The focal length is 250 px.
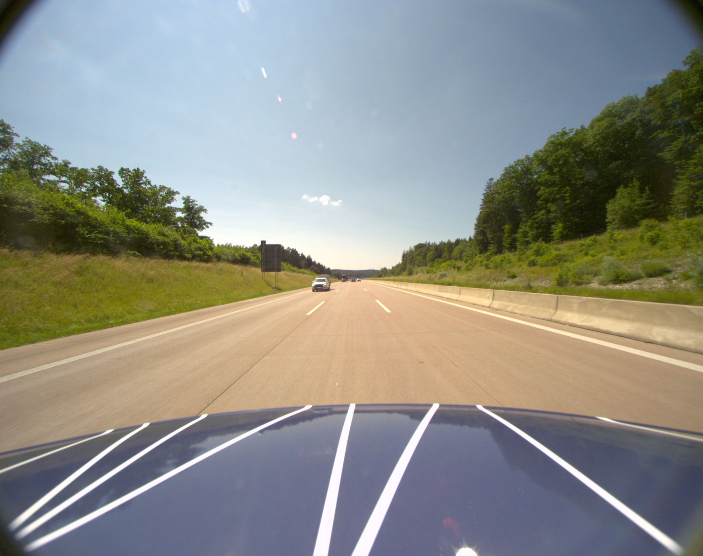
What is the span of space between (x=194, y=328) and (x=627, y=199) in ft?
228

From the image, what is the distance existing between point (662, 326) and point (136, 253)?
28.8 meters

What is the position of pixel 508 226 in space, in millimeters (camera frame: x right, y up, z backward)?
(49595, 17101, -78432)

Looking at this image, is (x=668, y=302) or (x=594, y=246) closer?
(x=668, y=302)

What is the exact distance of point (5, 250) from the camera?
12.7 m

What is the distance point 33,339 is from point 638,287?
43715 millimetres

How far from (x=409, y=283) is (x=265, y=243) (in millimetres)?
24465

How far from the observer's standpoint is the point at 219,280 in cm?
2709

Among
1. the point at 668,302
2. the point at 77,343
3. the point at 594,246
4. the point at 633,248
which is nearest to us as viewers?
the point at 668,302

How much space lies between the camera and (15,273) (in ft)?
35.7

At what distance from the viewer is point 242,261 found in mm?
46109

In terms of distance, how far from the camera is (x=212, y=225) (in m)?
58.5

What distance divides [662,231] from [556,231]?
2615 centimetres

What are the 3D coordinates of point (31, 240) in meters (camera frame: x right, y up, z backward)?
(-19.77, 2.48, -15.19)

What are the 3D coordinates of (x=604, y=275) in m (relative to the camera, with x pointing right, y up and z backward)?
(30.45, 0.65, -29.82)

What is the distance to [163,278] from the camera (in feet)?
62.5

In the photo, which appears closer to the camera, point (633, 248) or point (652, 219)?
point (633, 248)

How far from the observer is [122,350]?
20.6 feet

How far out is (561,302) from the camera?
7.50 meters

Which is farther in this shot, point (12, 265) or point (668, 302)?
point (12, 265)

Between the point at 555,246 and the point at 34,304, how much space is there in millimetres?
68890

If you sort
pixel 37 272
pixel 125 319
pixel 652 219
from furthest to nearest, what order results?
1. pixel 652 219
2. pixel 37 272
3. pixel 125 319

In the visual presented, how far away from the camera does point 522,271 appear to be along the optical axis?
4905cm
